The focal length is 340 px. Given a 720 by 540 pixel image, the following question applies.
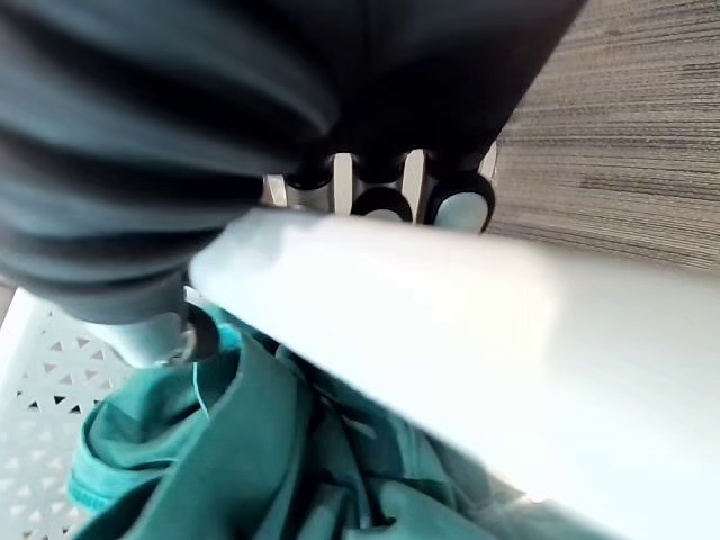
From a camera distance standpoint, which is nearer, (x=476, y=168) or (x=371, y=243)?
(x=371, y=243)

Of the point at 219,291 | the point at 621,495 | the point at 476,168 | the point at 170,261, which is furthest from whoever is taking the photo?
the point at 476,168

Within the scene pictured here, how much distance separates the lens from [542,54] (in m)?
0.06

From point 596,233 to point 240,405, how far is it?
59.3 centimetres

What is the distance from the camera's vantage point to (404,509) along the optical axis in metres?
0.10

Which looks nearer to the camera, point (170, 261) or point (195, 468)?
point (170, 261)

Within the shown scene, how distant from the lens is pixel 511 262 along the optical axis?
0.06 m

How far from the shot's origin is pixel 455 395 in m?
0.06

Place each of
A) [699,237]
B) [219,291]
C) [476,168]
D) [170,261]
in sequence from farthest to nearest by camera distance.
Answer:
[699,237], [476,168], [219,291], [170,261]

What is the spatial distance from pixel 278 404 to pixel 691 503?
11.0 cm

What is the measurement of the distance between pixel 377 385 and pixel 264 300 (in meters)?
0.03

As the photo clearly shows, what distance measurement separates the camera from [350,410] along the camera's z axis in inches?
4.98

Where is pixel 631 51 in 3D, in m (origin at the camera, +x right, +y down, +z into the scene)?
(0.458, -0.379, 0.540)

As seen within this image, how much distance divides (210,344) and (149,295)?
39 millimetres

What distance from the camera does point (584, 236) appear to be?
53.0cm

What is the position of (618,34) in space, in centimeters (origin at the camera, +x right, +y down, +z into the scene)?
(45.2, -42.1, 56.0)

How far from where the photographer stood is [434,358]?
0.06m

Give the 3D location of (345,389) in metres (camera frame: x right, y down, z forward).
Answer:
(-0.002, 0.040, 0.128)

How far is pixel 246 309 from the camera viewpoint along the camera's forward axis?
84 millimetres

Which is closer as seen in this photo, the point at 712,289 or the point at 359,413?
the point at 712,289

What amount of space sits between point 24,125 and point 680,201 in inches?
25.76

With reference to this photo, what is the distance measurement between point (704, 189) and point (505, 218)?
0.858 ft

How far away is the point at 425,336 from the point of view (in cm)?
6.3
